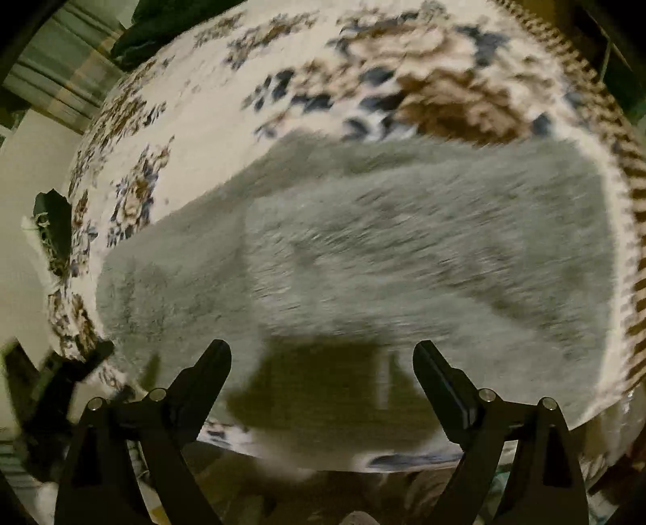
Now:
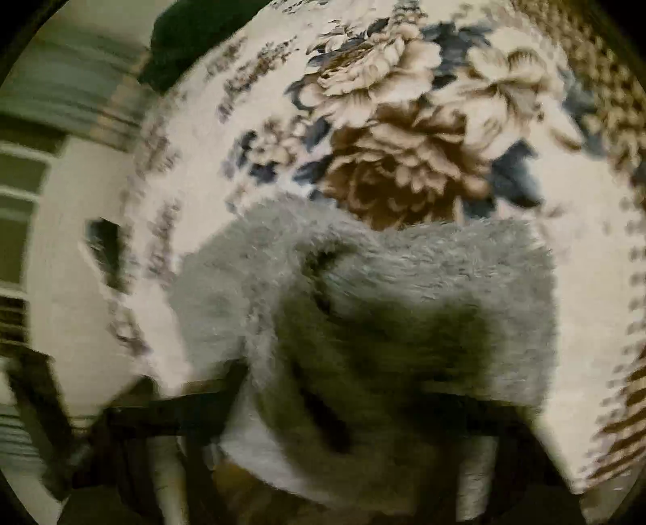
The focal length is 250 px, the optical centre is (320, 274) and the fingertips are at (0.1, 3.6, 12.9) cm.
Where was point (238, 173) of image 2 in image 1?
[271, 104]
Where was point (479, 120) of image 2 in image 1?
[515, 95]
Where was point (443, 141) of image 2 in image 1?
[494, 102]
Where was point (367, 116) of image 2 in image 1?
[427, 73]
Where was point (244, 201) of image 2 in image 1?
[287, 126]
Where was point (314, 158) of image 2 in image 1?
[381, 93]
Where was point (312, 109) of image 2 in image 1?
[363, 60]
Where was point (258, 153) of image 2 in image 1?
[300, 88]
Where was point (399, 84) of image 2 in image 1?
[445, 58]
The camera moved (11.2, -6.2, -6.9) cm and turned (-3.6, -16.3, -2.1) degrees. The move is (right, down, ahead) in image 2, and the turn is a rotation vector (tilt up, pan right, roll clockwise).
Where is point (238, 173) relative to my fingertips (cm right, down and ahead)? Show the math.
Same point in image 1: (271, 104)
Lens distortion: noticeable, but triangulation still works here
Without the rotation = (271, 104) rotated by (3.6, 16.3, 2.1) degrees = (349, 82)
Shift in x = 349 - 238 = 111 px
Pixels from centre = 349 - 320 = 29 px
Depth = (focal length * move right - pixels from centre * move ahead) / shift = (250 * 11.2 - 29 * (-6.9)) / 111 = (2800 - (-200.1)) / 111 = 3000.1 / 111 = 27.0 cm
Right of the camera ≈ -9.8 cm
Down from the camera ≈ -12.1 cm
From the fingertips = (right, down, depth) - fingertips = (-9.8, -12.1, 27.0) - (0.1, 3.6, 12.9) = (-9.9, -15.7, 14.1) cm
If I closed now, would that point be between the fingertips? no
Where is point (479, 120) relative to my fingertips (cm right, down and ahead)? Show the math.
Same point in image 1: (515, 95)
Lens distortion: too large to triangulate
Depth by eye ≈ 13.8 cm
Right of the camera ≈ 12.6 cm
Down from the camera ≈ -12.0 cm
From the fingertips = (right, down, depth) - fingertips = (12.6, -12.0, 13.8) - (0.1, 3.6, 12.9) = (12.5, -15.6, 0.9) cm
If I closed now, would that point be between the fingertips? no
